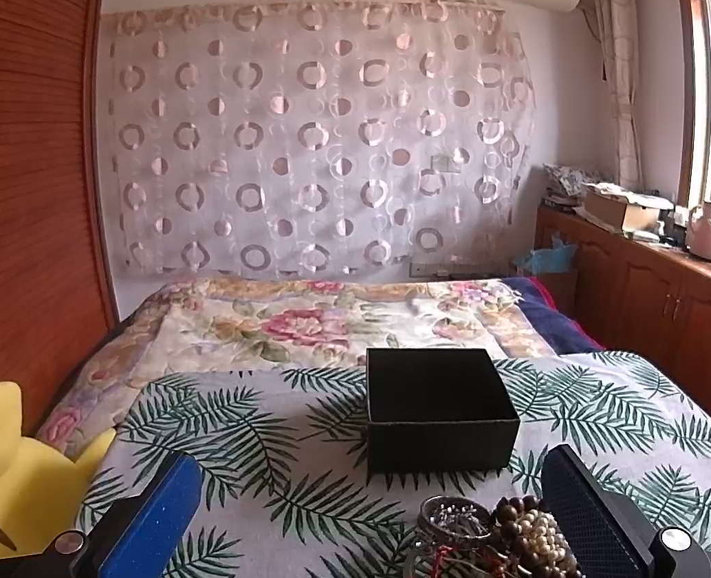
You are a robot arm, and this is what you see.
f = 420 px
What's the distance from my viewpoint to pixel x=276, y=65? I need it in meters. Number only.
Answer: 1.907
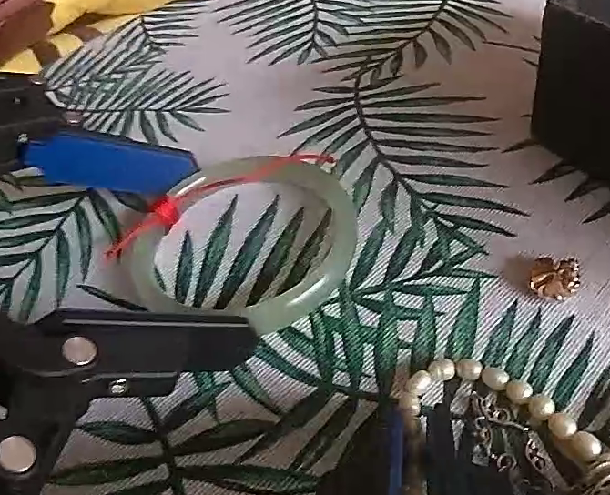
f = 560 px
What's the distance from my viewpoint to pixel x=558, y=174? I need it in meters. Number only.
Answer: 0.177
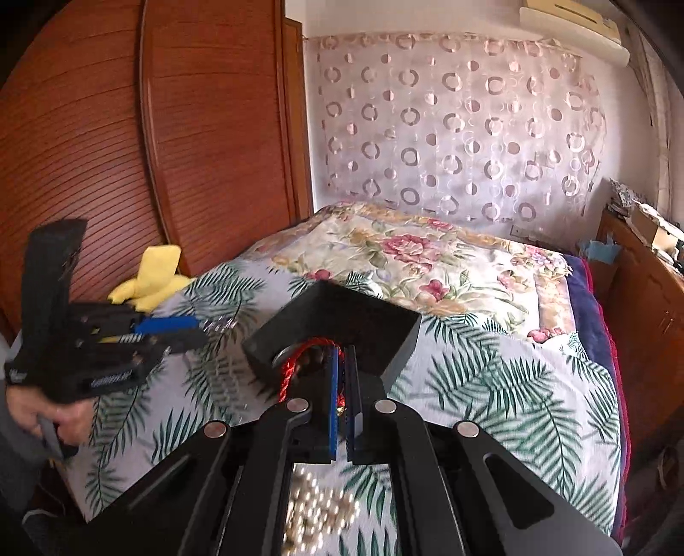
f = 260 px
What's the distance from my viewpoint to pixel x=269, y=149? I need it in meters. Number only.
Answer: 1.094
